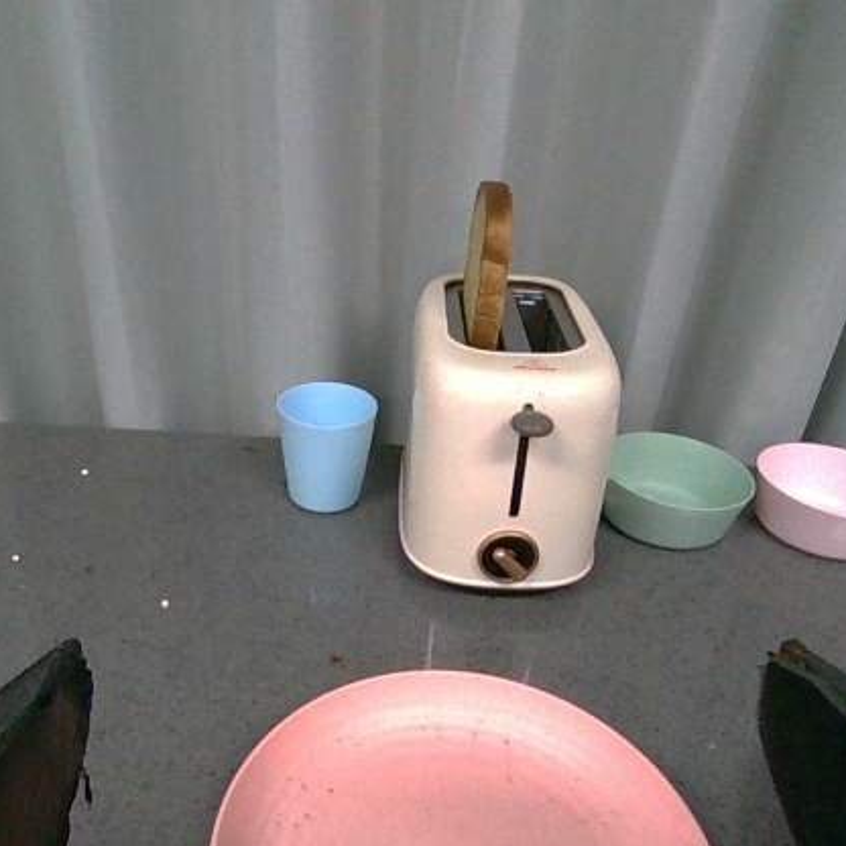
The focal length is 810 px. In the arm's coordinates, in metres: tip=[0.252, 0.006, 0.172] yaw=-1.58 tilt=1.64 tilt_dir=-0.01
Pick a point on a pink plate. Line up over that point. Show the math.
Pink plate: at (472, 834)
Spot straight below the gripper: below the image
Error right in the image ≈ 0.058 m
Error up in the image ≈ 0.202 m
Image right, in the arm's axes = (cos(yaw), sin(yaw)) = (cos(-1.58), sin(-1.58)) = (-0.009, -1.000)
Image up, in the arm's axes = (-sin(yaw), cos(yaw)) = (1.000, -0.009)
Move = error right * image right + error up * image up = 0.058 * (-0.009, -1.000) + 0.202 * (1.000, -0.009) = (0.201, -0.060) m
Target = tip + move = (0.252, 0.006) + (0.201, -0.060) = (0.453, -0.054) m
Length of the move = sqrt(0.201^2 + (-0.060)^2) = 0.210 m
Lined up already (within 0.02 m)? 0.210 >= 0.02, so no
